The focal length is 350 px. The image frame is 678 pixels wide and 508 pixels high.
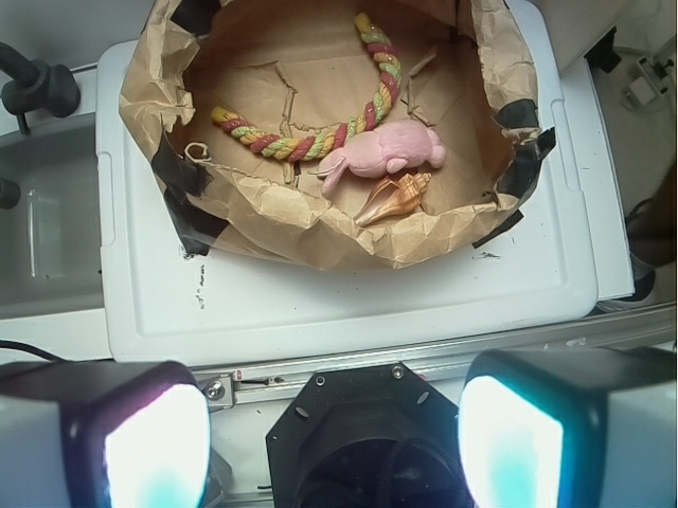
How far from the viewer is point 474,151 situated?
286mm

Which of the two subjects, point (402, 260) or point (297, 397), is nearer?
point (402, 260)

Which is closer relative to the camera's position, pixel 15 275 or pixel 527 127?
pixel 527 127

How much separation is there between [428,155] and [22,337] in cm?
38.4

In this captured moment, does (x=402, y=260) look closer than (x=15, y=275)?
Yes

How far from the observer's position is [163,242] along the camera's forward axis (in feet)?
0.952

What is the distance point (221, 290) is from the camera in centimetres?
28.6

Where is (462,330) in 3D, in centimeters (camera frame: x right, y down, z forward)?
(11.4, 5.8, 28.1)

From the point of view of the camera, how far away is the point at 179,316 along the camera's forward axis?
28.5 cm

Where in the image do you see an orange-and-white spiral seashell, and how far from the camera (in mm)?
[395, 198], 270 mm

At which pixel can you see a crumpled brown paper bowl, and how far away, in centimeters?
(318, 239), 18.9 centimeters

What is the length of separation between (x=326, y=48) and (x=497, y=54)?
0.505 feet

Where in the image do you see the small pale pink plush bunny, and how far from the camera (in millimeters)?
[386,150], 258 millimeters

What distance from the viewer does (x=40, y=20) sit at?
0.900 ft

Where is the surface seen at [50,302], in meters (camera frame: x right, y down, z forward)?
(-0.245, 0.039, 0.299)

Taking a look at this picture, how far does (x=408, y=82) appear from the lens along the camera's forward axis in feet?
0.956

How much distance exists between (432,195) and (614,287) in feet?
0.583

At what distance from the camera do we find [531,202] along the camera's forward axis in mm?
288

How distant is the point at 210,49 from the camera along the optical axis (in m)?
0.287

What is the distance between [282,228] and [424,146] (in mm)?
142
